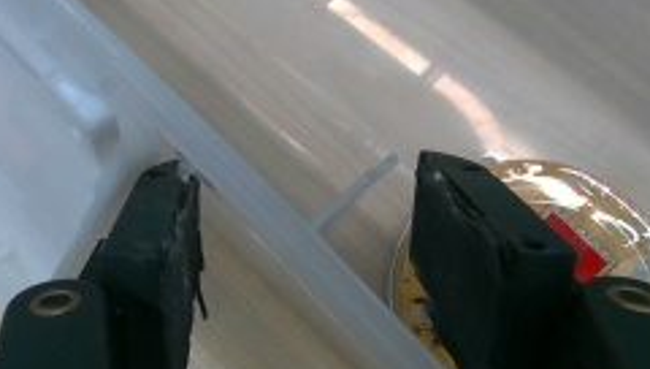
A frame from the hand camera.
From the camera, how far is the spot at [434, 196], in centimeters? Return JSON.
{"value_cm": 9.6}
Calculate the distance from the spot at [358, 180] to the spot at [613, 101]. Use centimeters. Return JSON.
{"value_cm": 8.6}
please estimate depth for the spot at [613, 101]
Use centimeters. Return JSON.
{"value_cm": 19.7}
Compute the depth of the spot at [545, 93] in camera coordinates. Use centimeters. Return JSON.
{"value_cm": 19.5}
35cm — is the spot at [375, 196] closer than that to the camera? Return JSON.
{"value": true}
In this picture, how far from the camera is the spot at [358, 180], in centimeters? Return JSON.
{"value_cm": 18.2}
